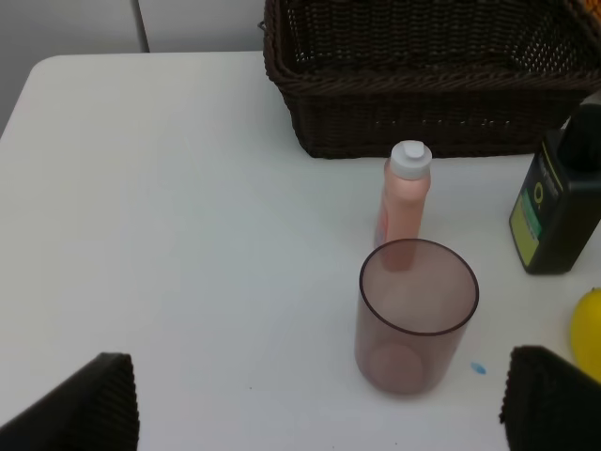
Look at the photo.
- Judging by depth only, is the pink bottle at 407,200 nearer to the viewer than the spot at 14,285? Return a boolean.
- True
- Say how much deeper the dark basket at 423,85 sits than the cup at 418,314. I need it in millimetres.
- 93 mm.
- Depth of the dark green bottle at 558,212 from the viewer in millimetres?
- 402 mm.
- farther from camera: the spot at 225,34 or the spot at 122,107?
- The spot at 225,34.
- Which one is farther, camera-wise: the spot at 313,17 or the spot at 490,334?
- The spot at 313,17.
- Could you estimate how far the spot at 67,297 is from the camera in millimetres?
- 458 mm.
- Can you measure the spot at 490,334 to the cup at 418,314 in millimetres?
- 91 mm.
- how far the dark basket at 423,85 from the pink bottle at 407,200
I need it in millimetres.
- 126 mm.
